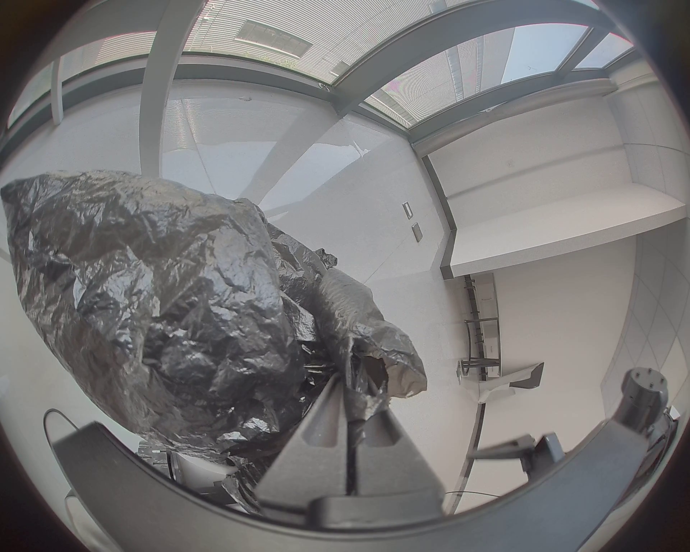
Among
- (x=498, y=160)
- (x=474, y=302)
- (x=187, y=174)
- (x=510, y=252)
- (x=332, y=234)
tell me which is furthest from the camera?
(x=474, y=302)

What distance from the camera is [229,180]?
15.25 inches

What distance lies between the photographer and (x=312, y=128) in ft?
2.091

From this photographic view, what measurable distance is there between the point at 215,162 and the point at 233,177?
0.202 feet

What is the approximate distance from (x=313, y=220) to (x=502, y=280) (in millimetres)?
2495

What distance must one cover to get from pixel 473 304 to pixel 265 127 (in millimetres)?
2889

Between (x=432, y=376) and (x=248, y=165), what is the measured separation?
135.8cm

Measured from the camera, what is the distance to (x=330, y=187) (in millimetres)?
660

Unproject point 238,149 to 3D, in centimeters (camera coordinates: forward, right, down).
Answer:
(40.8, -29.8, -35.7)

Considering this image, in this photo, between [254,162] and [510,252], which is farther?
[510,252]

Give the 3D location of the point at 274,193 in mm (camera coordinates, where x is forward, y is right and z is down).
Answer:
(483, -203, -241)

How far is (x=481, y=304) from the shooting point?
7.234 feet

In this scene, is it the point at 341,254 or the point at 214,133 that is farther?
the point at 341,254

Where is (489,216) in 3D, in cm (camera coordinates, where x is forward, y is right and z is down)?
(186.6, 177.4, -75.5)

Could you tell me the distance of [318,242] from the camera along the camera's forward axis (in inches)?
22.44

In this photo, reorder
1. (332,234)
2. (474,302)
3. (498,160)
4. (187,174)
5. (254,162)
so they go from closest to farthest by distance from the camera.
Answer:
(187,174), (254,162), (332,234), (498,160), (474,302)

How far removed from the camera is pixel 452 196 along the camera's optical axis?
204.9 cm

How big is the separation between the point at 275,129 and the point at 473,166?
2.270 meters

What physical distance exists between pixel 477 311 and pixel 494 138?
2230 mm

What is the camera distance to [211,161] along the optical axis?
0.354 m

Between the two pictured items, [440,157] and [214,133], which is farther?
[440,157]

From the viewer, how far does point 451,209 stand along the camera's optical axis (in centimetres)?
213.0

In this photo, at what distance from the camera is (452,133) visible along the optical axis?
57.75 inches
